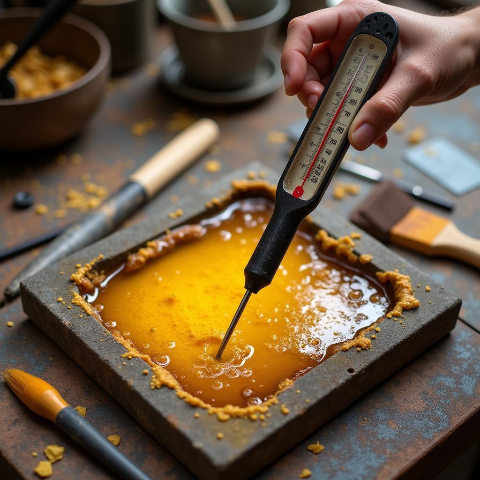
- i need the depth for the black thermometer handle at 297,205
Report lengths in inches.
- 15.5 inches
